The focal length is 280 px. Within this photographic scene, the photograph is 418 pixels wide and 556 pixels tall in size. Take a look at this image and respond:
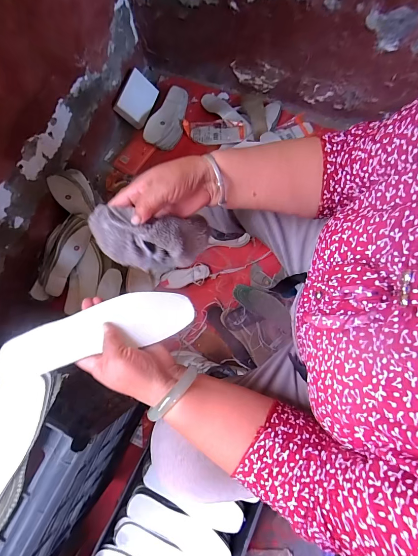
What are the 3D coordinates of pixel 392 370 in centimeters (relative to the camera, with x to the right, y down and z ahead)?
(15.0, 7.6, 23.1)

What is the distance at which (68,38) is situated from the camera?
0.69 m

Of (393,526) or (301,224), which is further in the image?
(301,224)

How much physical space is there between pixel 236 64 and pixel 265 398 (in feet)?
3.30

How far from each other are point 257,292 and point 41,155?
681 mm

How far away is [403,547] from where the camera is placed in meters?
0.20

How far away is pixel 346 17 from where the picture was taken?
687mm

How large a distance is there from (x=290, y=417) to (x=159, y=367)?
0.533 feet

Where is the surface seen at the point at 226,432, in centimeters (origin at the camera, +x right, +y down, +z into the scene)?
(1.8, 16.4, 29.9)

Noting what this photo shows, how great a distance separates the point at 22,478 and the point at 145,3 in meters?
1.17

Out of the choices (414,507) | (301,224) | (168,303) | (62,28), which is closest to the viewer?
(414,507)

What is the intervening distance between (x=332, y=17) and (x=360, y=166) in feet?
2.14

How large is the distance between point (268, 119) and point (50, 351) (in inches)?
38.04

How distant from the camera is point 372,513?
222mm

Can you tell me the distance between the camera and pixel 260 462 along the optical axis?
29.5 centimetres

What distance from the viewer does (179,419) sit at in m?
0.30

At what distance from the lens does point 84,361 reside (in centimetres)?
32.7

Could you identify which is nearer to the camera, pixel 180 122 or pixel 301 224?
pixel 301 224

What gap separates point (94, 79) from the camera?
2.666 ft

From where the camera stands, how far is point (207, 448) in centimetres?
30.1

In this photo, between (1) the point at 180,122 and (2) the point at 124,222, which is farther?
(1) the point at 180,122

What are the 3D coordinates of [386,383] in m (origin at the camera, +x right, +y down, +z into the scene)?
(0.145, 0.087, 0.232)

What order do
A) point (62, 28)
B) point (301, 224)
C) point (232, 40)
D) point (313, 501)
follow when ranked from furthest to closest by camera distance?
1. point (232, 40)
2. point (62, 28)
3. point (301, 224)
4. point (313, 501)
